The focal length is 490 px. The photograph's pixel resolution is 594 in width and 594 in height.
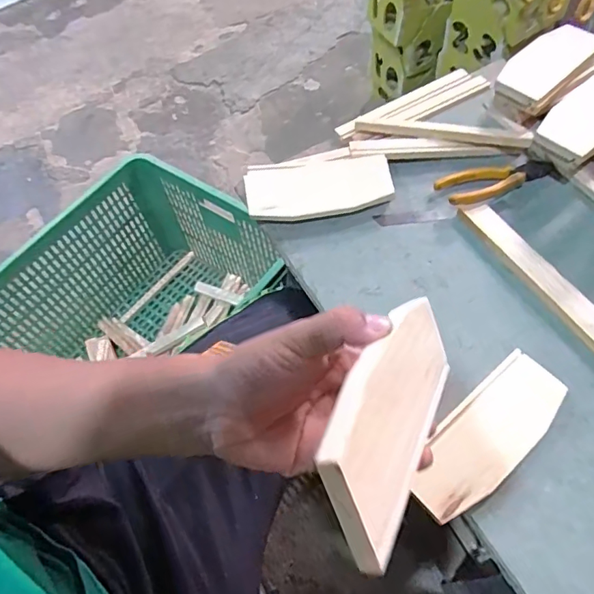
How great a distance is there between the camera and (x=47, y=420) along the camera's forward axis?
31.9 centimetres

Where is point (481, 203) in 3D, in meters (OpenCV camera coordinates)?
(0.229, -0.116, 0.603)

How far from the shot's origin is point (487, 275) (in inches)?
21.34

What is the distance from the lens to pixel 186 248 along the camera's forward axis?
1.16 meters

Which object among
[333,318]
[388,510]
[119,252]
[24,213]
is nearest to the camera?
[388,510]

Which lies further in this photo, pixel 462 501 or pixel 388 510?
pixel 462 501

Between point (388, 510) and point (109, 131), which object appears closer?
point (388, 510)

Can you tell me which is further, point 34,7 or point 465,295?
point 34,7

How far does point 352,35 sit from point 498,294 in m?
1.27

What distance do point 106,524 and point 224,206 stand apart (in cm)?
61.3

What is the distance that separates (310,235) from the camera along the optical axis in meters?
0.61

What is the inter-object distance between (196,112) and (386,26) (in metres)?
0.60

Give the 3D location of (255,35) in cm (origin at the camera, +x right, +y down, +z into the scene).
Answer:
(-14.1, -88.0, 163.7)

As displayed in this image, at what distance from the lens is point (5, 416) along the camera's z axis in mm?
318

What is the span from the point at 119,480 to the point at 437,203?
1.558ft

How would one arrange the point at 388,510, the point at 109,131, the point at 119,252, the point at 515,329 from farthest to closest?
the point at 109,131
the point at 119,252
the point at 515,329
the point at 388,510

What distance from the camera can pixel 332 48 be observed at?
4.959 feet

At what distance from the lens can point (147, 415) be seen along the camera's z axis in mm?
299

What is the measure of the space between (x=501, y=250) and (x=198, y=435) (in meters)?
0.41

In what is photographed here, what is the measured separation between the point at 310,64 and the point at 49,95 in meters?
0.86

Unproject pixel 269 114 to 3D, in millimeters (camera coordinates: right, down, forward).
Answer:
(-83, -551, 1469)

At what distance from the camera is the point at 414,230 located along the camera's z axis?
0.60 m

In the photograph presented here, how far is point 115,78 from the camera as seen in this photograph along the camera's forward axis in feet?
5.20
